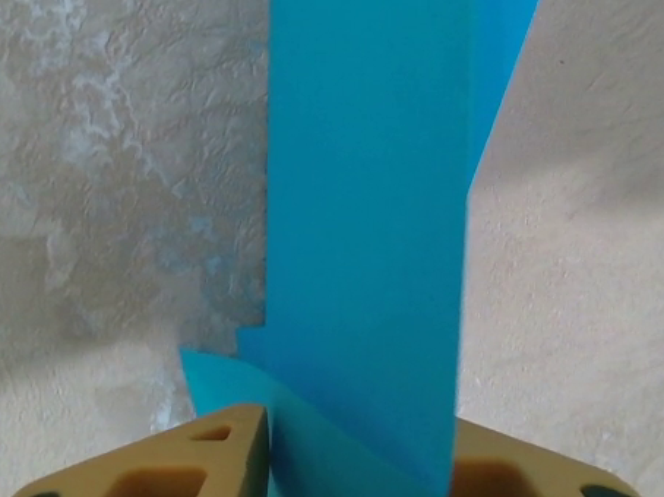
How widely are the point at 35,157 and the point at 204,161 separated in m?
0.037

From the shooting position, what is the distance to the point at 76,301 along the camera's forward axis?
126 mm

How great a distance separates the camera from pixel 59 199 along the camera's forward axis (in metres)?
0.123

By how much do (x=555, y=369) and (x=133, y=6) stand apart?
159 millimetres

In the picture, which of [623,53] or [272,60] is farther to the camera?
[623,53]

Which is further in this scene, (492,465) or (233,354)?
(233,354)

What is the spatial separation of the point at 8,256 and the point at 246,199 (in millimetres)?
55

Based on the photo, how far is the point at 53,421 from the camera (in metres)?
0.125

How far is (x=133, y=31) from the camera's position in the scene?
0.418 feet

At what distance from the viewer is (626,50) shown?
7.51 inches

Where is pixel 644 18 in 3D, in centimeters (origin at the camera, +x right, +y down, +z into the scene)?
(10.7, -7.9, 19.4)

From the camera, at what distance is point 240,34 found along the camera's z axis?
0.138 m

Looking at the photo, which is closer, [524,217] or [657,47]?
[524,217]

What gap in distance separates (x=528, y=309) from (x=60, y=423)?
133mm

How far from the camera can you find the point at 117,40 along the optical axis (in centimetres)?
12.6

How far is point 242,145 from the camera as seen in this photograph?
139 mm

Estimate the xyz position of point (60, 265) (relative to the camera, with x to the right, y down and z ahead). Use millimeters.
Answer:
(-60, 4, 124)
